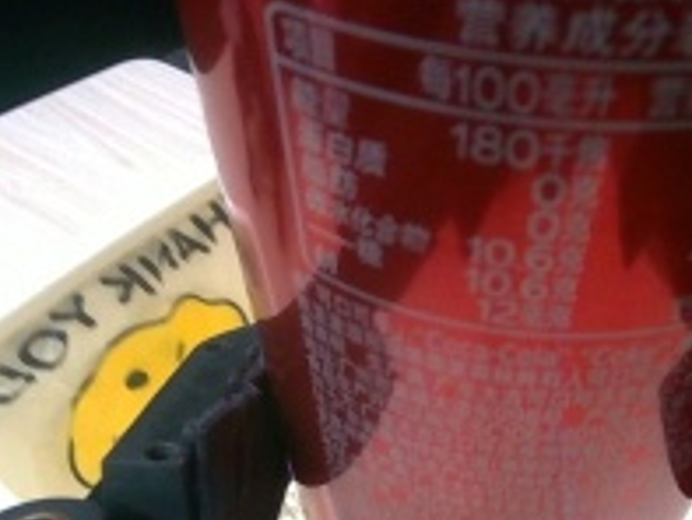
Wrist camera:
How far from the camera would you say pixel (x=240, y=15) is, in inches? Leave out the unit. 2
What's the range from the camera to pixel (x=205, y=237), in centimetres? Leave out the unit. 28
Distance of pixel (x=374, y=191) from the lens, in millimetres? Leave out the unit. 51
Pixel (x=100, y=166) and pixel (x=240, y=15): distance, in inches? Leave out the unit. 20
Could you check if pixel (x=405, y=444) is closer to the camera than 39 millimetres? nope
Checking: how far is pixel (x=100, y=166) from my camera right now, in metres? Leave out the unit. 0.54
